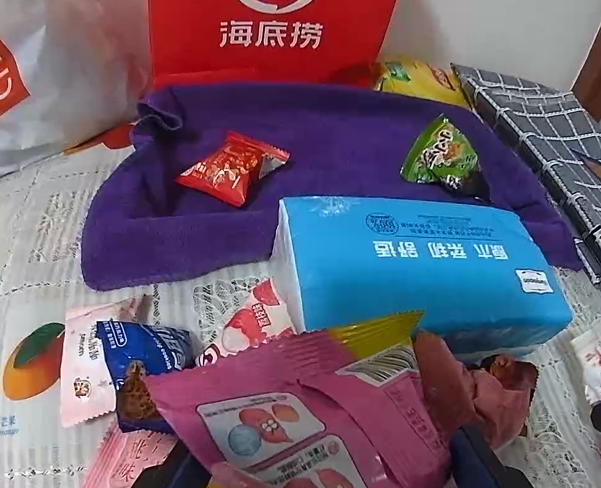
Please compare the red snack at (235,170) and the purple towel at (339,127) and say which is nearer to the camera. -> The red snack.
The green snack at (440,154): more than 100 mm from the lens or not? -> Yep.
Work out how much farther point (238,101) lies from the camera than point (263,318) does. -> 194 mm.
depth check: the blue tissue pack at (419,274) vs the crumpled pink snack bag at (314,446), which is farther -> The blue tissue pack.
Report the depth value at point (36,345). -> 178 mm.
